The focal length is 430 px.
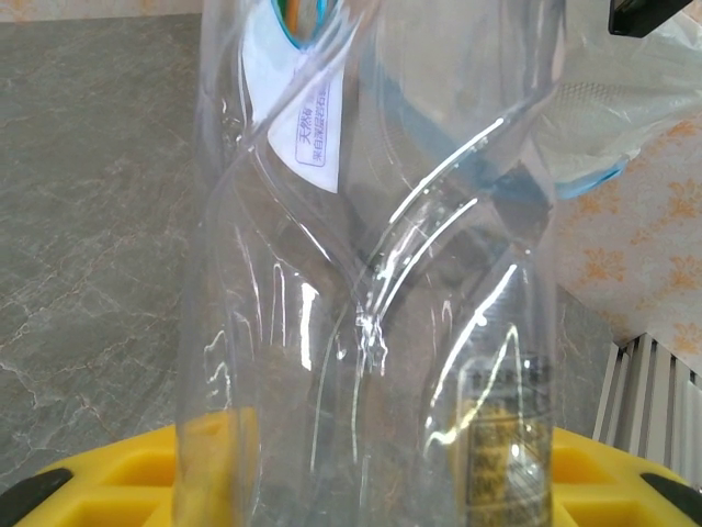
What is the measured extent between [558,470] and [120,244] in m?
0.338

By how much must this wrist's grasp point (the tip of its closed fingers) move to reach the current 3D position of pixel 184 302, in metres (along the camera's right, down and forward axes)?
(-0.119, -0.007, 0.221)

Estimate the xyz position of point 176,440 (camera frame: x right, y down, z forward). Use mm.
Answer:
(-29, 30, 72)

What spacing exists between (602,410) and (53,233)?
53.3cm

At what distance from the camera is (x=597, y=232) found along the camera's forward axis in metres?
0.555

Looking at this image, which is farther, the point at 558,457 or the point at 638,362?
the point at 638,362

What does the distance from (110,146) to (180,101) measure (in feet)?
0.365

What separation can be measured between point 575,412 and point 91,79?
23.19 inches

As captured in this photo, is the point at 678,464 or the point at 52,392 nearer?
the point at 52,392

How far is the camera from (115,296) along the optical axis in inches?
12.01

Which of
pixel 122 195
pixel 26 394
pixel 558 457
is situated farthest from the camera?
pixel 122 195

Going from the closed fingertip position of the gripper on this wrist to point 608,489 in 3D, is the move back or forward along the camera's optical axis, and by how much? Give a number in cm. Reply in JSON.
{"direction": "back", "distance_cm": 3.4}

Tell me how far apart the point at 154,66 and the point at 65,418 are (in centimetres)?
39.6

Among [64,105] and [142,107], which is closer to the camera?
[64,105]

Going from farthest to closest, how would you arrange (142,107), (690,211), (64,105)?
(690,211) → (142,107) → (64,105)

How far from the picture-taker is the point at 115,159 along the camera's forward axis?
0.381 m

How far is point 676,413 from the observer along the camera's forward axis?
493 millimetres

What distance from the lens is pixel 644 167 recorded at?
1.625 ft

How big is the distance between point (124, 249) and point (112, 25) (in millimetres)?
331

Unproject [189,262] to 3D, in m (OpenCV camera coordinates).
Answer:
(-0.123, -0.001, 0.338)

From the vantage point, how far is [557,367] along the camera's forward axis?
0.459 meters

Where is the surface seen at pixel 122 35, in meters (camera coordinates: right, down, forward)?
(-0.258, -0.265, 0.494)

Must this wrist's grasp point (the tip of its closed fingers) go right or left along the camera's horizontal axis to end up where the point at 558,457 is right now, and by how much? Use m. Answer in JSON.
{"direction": "right", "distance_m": 0.034}

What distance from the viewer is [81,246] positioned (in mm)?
318

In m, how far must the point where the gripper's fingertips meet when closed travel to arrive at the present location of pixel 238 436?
0.026

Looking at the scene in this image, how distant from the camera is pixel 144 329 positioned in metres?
0.300

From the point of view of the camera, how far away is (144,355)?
0.290 m
